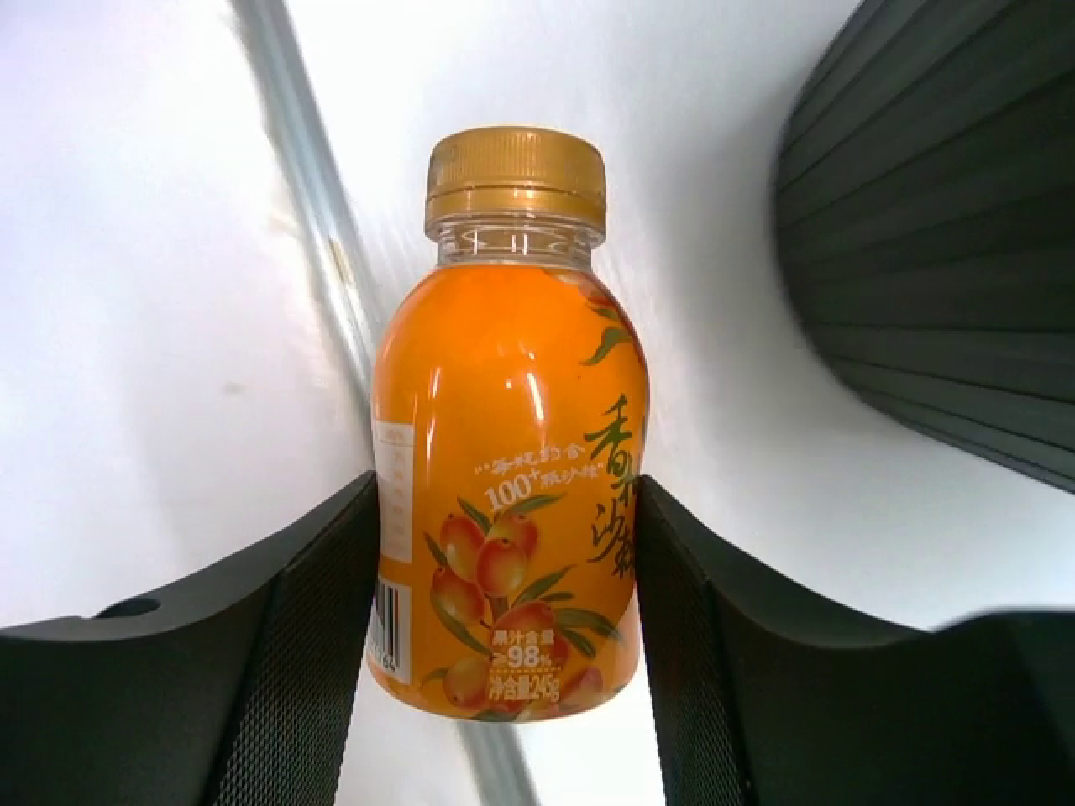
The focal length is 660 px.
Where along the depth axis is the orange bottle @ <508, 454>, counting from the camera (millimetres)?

114 millimetres, roughly.

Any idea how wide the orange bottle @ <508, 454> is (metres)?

I'd put it at 0.053 metres.

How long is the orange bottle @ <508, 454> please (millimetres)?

About 109 millimetres, I think.

